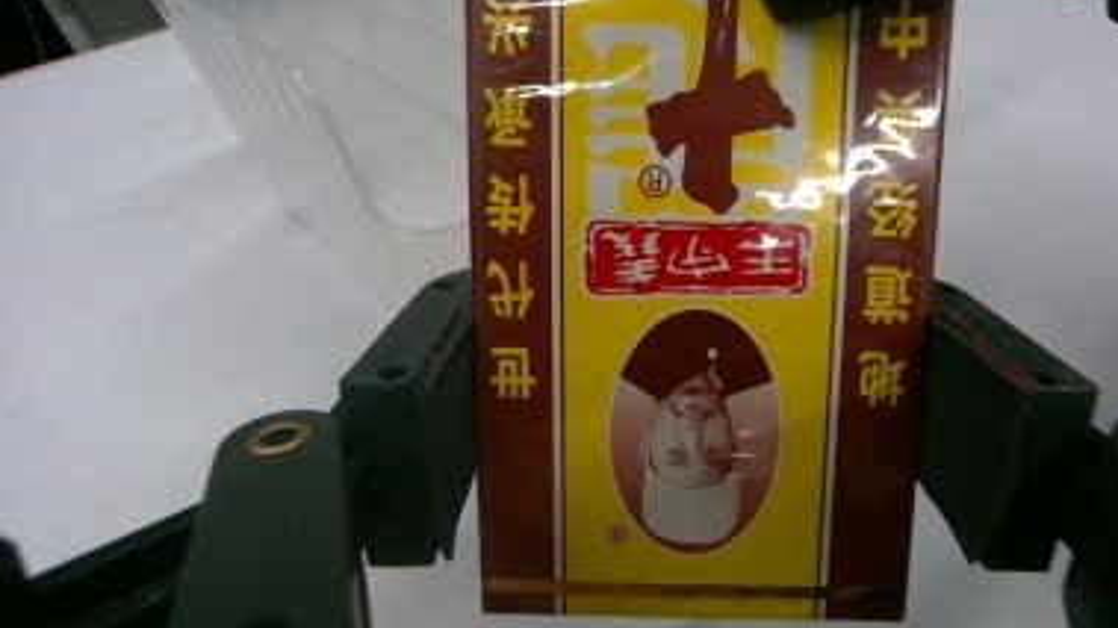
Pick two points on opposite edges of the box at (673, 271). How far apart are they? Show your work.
Actual size ≈ 5.6 cm
Edge pixels: (473, 271), (930, 271)
Apparent size = 930 - 473 = 457 px
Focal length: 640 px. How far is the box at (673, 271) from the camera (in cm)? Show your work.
Distance = focal length × actual size / apparent size = 640 × 5.6 / 457 = 7.8 cm
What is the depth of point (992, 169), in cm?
26.9
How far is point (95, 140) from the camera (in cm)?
29.6
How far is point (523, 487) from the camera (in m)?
0.08
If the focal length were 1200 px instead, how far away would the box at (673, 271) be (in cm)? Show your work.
Distance = focal length × actual size / apparent size = 1200 × 5.6 / 457 = 14.7 cm
